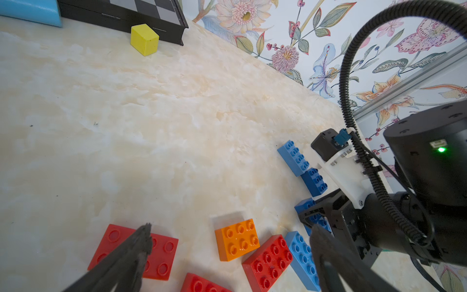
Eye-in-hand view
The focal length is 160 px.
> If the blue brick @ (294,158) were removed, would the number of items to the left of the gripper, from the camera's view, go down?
no
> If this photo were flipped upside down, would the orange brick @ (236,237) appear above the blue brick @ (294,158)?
yes
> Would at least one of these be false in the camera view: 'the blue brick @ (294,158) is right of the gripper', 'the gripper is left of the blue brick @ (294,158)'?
no
